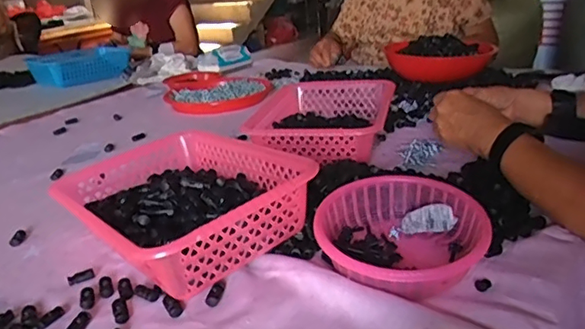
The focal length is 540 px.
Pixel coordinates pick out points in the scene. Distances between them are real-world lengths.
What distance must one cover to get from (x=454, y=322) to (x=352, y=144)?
34.5 centimetres

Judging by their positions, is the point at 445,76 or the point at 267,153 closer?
the point at 267,153

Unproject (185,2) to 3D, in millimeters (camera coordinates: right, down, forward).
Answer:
(-341, -516, 1720)

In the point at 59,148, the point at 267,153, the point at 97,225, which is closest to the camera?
the point at 97,225

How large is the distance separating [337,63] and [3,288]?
105.1 cm

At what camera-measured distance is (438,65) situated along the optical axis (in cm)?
106.4

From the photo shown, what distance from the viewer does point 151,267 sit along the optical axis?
47.1cm

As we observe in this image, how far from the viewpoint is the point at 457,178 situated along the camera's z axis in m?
0.672

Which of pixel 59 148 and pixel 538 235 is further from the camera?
pixel 59 148

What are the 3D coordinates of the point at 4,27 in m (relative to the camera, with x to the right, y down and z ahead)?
(-1.120, -0.535, 2.102)

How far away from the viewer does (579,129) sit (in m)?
0.801

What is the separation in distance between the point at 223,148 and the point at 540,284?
0.392 metres

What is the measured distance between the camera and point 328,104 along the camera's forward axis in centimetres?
98.7

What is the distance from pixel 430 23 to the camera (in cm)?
136.0

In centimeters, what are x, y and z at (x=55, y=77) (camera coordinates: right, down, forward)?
(-62.8, -23.1, 142.9)

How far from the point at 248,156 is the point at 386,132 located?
0.339 m

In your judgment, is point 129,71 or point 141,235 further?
point 129,71

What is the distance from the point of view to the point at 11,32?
2129 mm

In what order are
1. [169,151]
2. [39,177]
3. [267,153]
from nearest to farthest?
[267,153]
[169,151]
[39,177]

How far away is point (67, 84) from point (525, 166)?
1.216 m

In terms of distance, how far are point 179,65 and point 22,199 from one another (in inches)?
31.46

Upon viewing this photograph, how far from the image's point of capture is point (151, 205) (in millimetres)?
586

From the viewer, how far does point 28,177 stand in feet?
2.839
